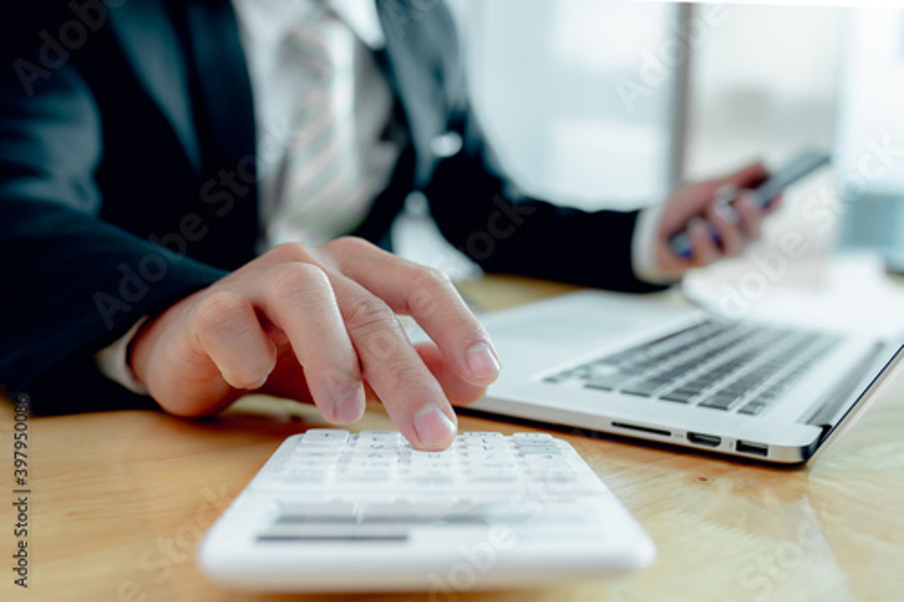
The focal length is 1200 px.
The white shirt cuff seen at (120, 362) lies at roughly 30.5 in from the camera.
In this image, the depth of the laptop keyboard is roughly 33.0 in.
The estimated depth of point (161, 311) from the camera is 30.3 in.
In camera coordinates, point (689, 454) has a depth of 27.7 in.
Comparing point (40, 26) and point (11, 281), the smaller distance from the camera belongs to point (11, 281).
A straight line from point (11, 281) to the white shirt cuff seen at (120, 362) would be 3.8 in long.
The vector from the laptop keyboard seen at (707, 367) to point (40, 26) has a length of 23.0 in.
